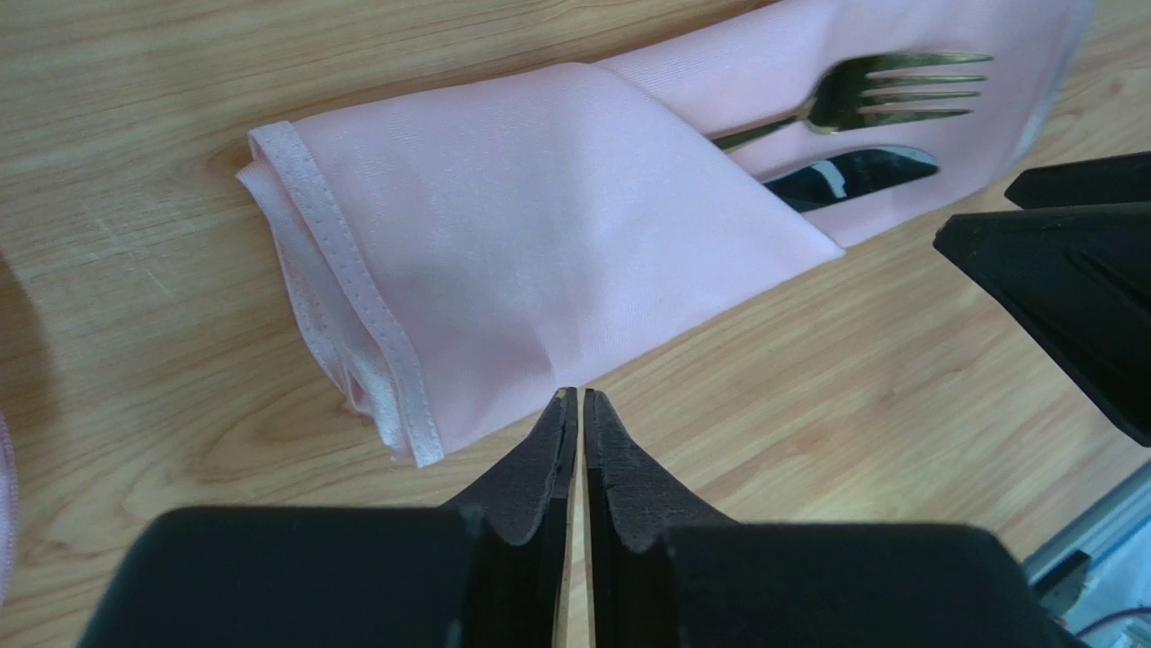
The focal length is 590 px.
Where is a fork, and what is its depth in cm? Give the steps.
Position in the image: (845, 106)
Edge pixels: (846, 60), (857, 128)
Apparent size = √((857 - 846)² + (128 - 60)²) = 69 px
Physical size ≈ 2.2 cm
Distance = focal length · physical size / apparent size = 590 · 2.2 / 69 = 18.8 cm
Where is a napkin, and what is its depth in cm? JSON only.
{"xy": [521, 223], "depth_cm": 14.2}
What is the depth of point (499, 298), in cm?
14.6
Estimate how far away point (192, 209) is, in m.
0.13
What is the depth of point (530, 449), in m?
0.10
